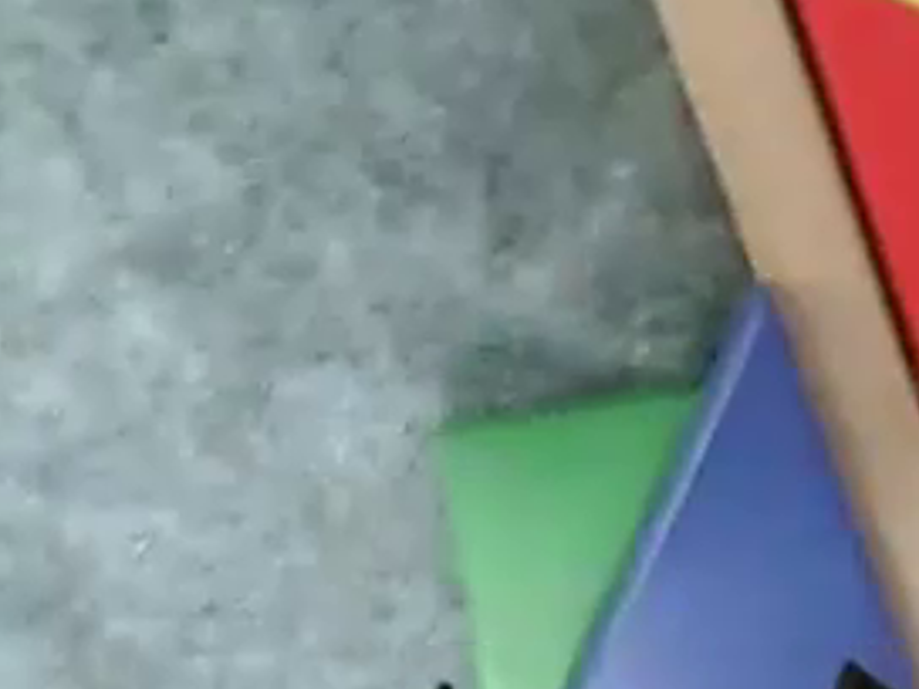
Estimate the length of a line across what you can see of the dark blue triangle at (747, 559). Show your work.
Real size ≈ 2.6 cm
Opposite edges: (653, 516), (892, 625)
Apparent size = √((892 − 653)² + (625 − 516)²) = 263 px
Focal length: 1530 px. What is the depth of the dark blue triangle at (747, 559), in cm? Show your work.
Distance from the camera = focal length × real size ÷ apparent size = 1530 × 2.6 ÷ 263 = 15.1 cm
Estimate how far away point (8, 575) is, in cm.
17.3
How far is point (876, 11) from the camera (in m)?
0.14
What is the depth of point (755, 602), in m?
0.15
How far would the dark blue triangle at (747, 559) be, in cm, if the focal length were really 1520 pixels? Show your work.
Distance from the camera = focal length × real size ÷ apparent size = 1520 × 2.6 ÷ 263 = 15.0 cm
